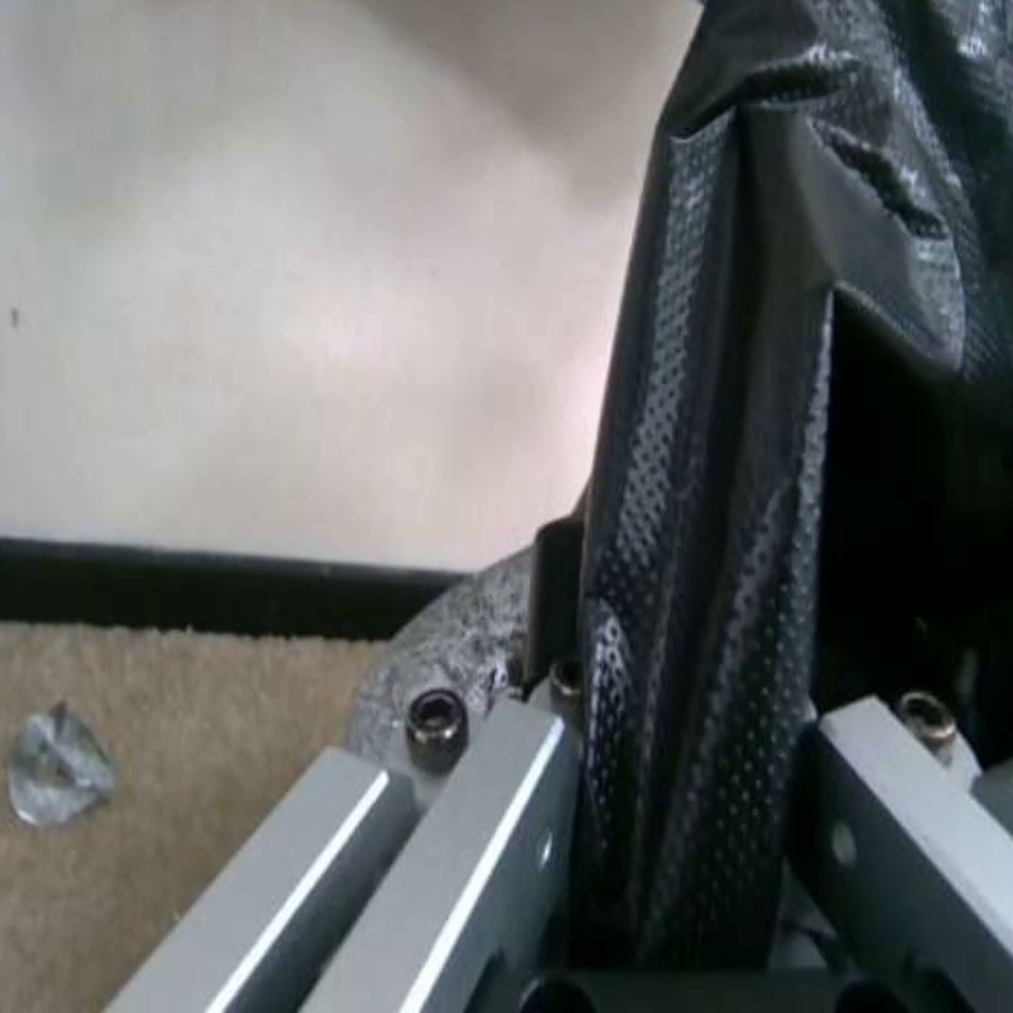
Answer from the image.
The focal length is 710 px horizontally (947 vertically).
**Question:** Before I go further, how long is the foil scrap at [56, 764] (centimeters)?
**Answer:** 6.1

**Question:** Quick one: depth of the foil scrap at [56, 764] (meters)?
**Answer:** 0.399

